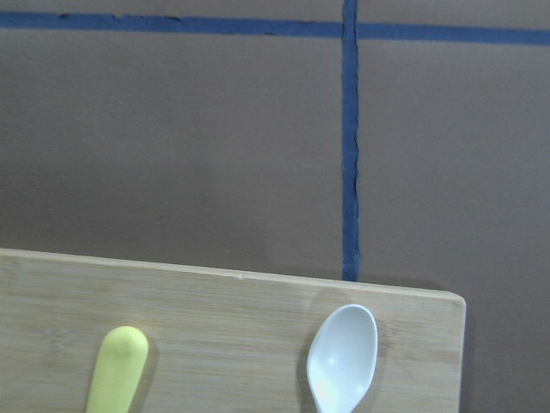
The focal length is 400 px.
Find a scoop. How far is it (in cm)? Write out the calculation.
Location: (345, 346)
Edges: (309, 356), (376, 360)
Size in the image = √((376 − 309)² + (360 − 356)²) = 67 px
Real size ≈ 3.3 cm
Distance = focal length × real size ÷ size in the image = 400 × 3.3 ÷ 67 = 19.7 cm
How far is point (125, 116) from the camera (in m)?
0.225
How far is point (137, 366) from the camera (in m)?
0.192
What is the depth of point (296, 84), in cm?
23.0
